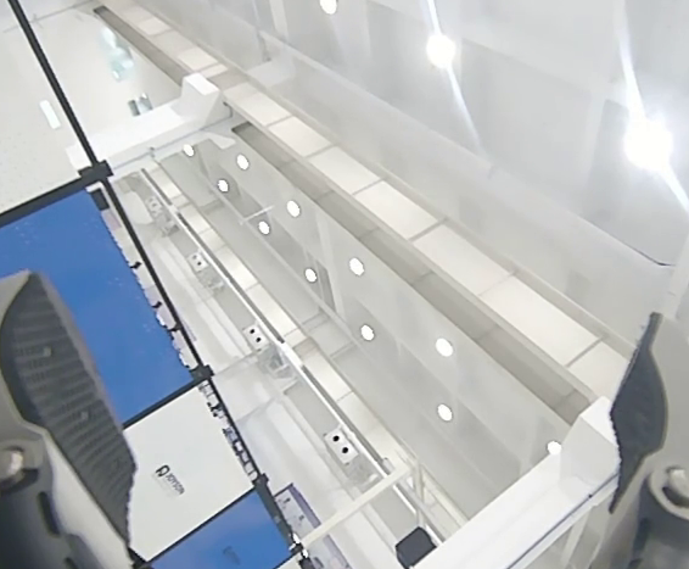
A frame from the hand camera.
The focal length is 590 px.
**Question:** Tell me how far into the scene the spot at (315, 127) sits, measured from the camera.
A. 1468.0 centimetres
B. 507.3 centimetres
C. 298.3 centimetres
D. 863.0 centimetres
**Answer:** D

